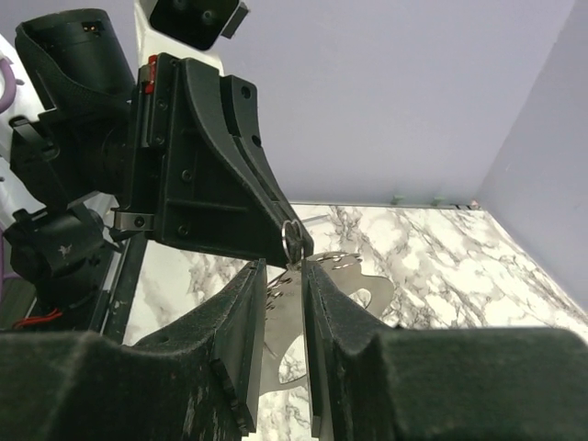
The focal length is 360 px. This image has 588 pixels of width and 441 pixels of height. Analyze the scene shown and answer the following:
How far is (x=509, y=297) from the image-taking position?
1.956ft

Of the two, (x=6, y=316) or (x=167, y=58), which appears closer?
(x=167, y=58)

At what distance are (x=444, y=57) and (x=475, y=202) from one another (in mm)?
370

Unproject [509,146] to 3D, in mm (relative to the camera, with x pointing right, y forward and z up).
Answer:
(454, 761, 164)

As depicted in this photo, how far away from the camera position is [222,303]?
9.6 centimetres

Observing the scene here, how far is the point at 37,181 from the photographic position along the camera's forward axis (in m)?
0.28

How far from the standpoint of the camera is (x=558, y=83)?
651 mm

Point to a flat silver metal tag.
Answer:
[372,288]

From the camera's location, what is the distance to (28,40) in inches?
8.60

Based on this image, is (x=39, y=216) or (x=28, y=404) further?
(x=39, y=216)

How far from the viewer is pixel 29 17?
1.680 feet

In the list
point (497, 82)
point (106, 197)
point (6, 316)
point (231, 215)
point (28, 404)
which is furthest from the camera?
point (497, 82)

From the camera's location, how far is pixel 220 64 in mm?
224

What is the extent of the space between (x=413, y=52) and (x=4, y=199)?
0.64 meters

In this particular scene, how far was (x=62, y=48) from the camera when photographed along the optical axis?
22.3cm

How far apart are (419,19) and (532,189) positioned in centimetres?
39.6

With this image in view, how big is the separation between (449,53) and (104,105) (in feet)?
2.02

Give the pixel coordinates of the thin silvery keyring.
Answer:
(292, 237)

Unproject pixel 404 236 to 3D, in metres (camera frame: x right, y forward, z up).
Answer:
(0.205, 0.686, -0.026)
